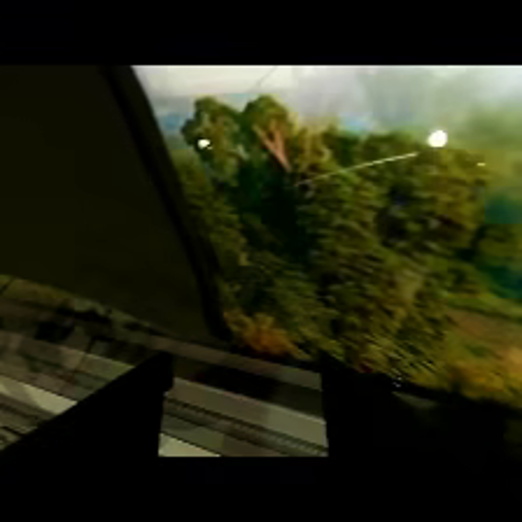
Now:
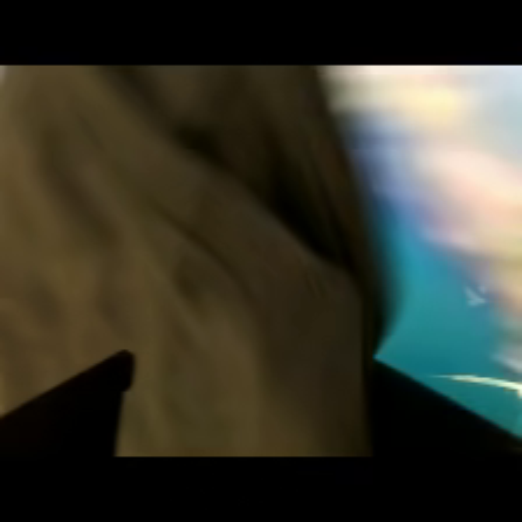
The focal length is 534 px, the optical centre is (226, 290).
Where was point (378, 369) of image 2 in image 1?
on the gripper
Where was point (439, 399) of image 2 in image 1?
on the gripper
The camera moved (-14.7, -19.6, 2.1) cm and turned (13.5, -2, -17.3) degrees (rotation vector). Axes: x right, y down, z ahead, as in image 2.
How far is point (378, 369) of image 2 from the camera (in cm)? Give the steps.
In image 1: it moves with the camera, so can't triangulate
Estimated depth ≈ 15.1 cm
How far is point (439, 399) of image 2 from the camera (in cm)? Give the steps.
In image 1: it moves with the camera, so can't triangulate
Estimated depth ≈ 12.9 cm
